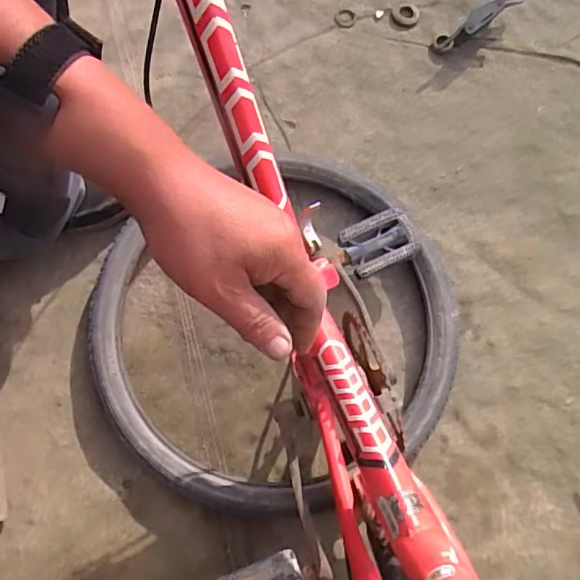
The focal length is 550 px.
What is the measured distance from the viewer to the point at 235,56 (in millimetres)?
419

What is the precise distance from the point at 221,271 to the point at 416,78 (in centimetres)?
63.3

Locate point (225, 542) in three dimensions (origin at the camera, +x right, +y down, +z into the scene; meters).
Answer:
(-0.078, 0.305, 0.664)

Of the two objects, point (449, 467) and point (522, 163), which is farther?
point (522, 163)

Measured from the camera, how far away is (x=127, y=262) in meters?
0.689

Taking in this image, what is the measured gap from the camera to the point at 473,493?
0.700 meters

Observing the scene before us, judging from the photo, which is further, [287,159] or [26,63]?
[287,159]

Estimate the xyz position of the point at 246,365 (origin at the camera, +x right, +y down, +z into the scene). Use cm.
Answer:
(-5.8, 9.9, 71.8)

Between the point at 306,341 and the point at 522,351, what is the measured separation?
489 millimetres

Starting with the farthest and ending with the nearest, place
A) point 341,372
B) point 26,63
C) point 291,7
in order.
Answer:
point 291,7
point 341,372
point 26,63

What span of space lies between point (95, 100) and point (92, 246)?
50.2cm

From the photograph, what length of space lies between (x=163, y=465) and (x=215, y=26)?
488mm

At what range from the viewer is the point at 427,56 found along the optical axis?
2.664 feet

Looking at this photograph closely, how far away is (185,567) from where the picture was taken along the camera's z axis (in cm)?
65.8

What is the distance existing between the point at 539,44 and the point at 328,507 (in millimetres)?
726

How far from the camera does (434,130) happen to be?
0.795 m

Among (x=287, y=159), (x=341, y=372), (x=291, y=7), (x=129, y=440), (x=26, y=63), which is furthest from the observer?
(x=291, y=7)

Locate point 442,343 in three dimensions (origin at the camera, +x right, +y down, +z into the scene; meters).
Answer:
(0.194, 0.068, 0.700)

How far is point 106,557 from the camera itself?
65.8 cm

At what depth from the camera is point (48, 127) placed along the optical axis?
27.0cm

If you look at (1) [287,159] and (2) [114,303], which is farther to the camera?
(1) [287,159]

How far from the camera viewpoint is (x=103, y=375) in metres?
0.680

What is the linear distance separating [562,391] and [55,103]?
0.697 m
